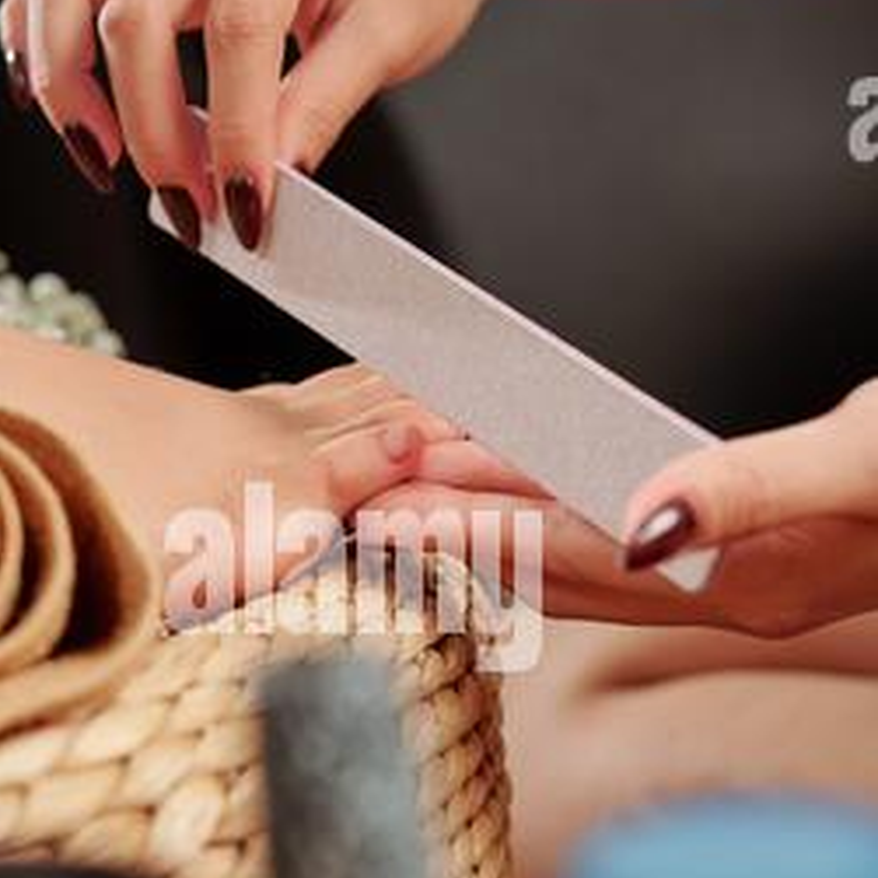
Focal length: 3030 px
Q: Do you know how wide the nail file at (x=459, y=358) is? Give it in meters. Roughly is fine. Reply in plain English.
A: The true width of the nail file at (x=459, y=358) is 0.03 meters.
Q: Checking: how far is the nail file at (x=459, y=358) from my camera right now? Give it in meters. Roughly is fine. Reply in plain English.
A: From the lens, the nail file at (x=459, y=358) is about 0.79 meters away.
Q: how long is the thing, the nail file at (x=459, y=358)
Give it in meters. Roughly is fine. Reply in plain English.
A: Measured end to end, the nail file at (x=459, y=358) is approximately 0.17 meters.
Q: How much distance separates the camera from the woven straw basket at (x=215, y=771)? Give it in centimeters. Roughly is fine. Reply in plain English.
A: The camera sees the woven straw basket at (x=215, y=771) at a depth of 72 centimeters.
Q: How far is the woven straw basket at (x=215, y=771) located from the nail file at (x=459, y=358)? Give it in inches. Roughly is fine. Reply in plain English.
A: From the woven straw basket at (x=215, y=771) to the nail file at (x=459, y=358) it is 6 inches.
